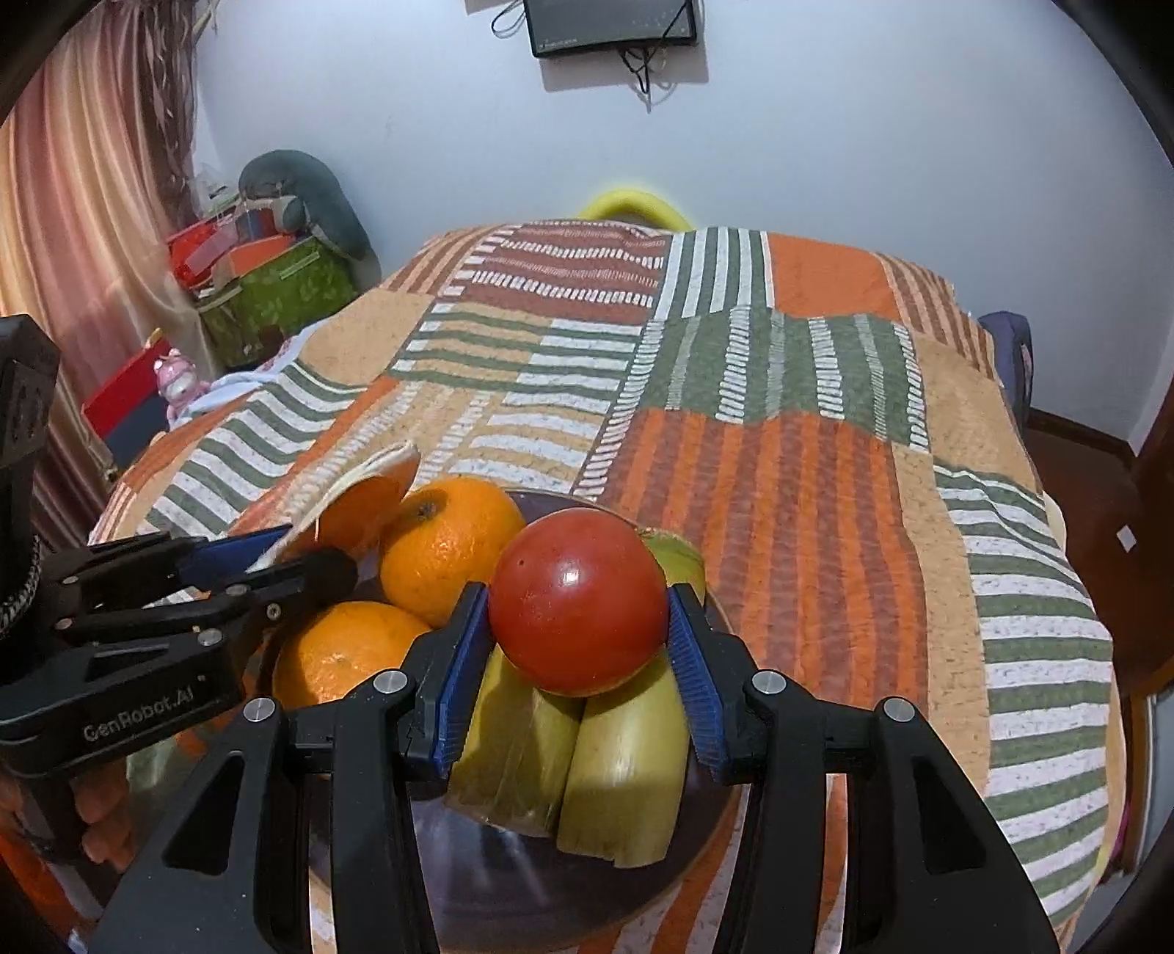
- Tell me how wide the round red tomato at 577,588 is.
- 0.045 m.
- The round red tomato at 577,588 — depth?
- 0.105 m.
